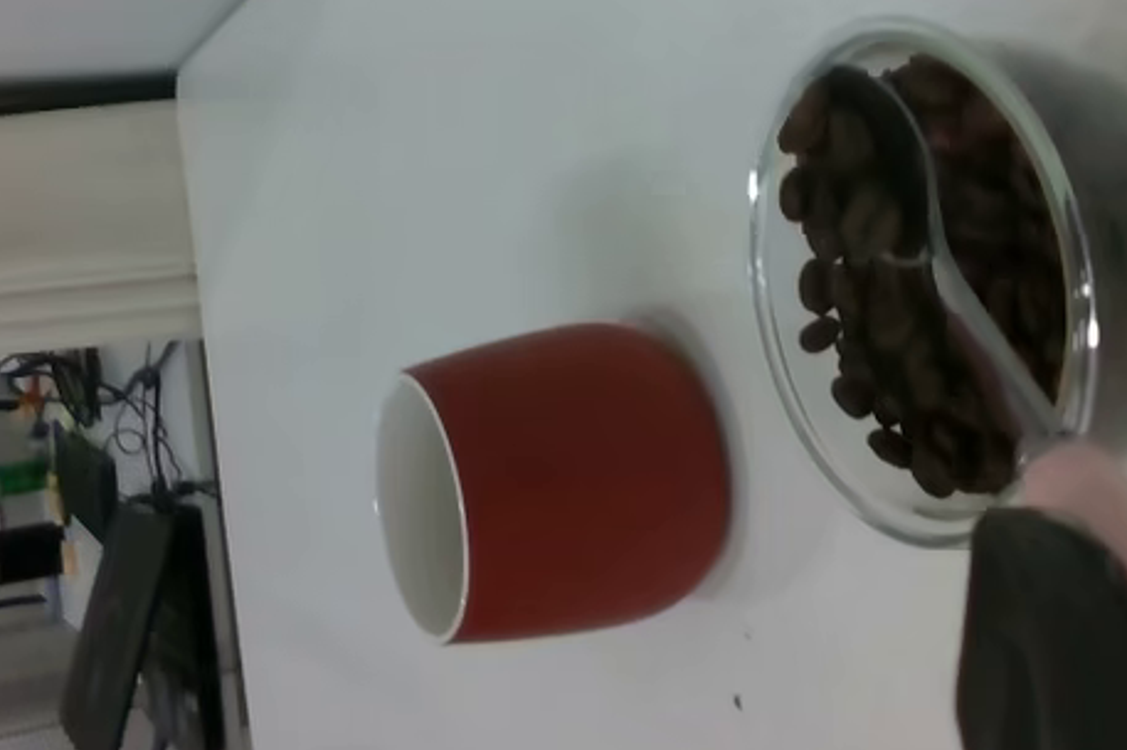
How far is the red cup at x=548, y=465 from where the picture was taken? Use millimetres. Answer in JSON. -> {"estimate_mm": 421}
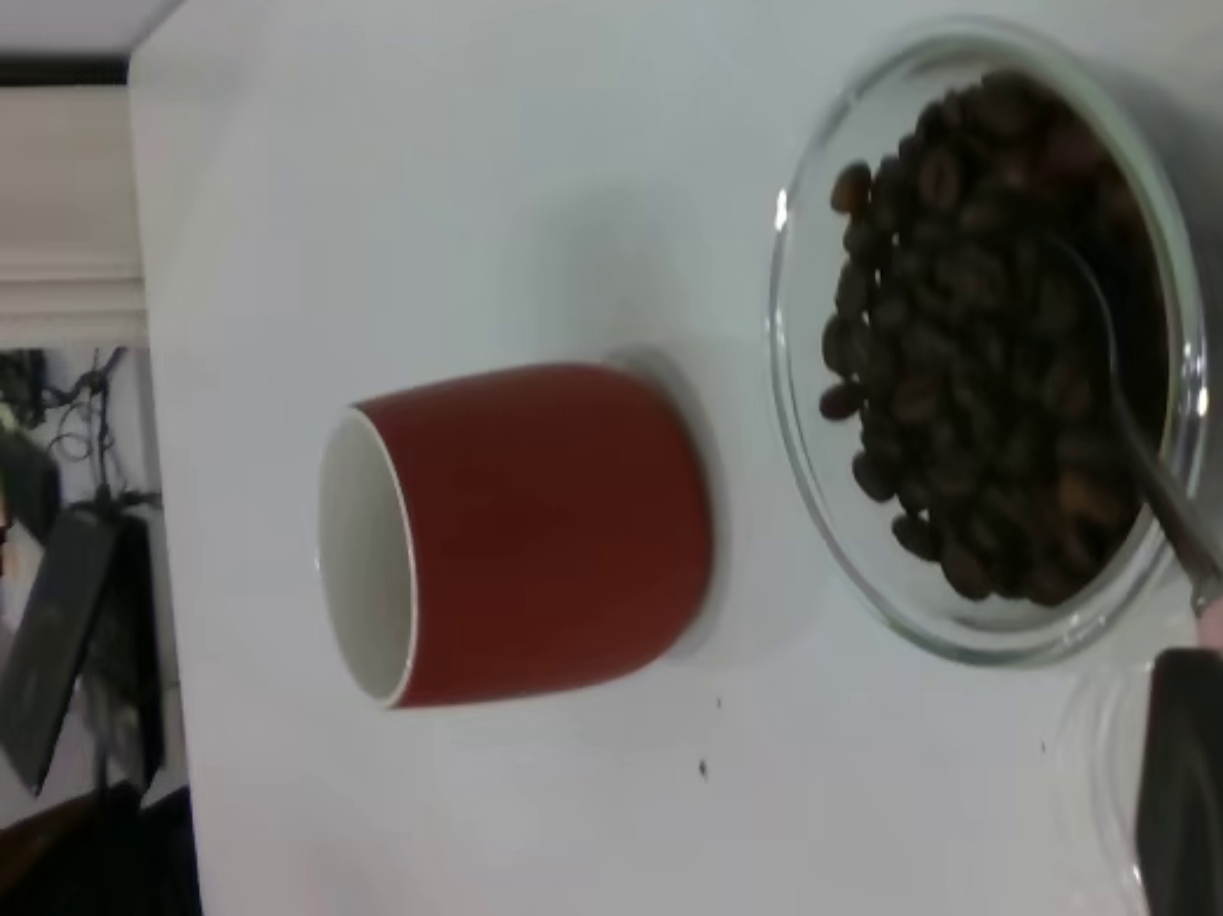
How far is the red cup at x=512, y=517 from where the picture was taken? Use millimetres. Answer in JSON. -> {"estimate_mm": 365}
